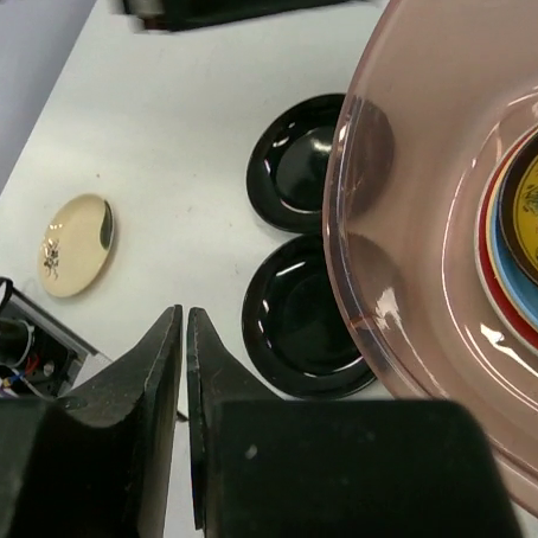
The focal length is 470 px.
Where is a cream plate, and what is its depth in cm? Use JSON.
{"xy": [77, 242], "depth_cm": 66.1}
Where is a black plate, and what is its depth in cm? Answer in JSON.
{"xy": [288, 164], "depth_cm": 48.3}
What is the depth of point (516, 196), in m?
0.311
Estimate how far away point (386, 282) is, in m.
0.374
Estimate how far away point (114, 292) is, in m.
0.589
